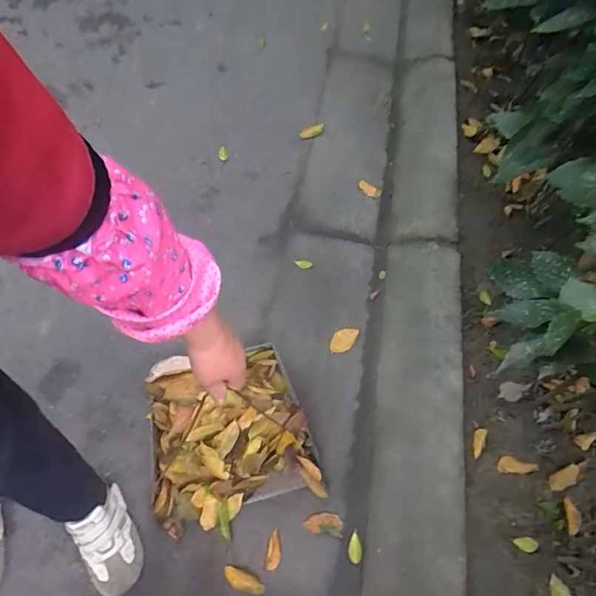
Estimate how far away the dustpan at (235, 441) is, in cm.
98.6
